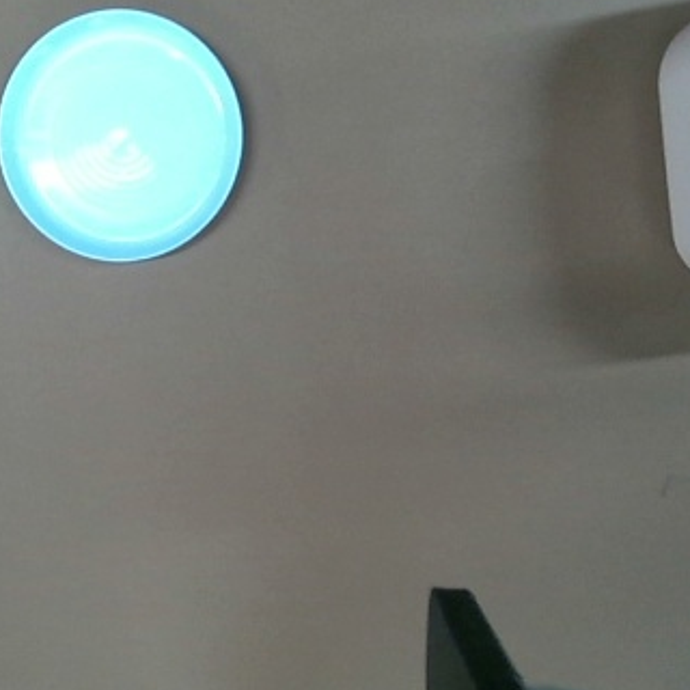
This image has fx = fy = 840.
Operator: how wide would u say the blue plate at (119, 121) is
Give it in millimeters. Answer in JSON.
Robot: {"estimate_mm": 185}
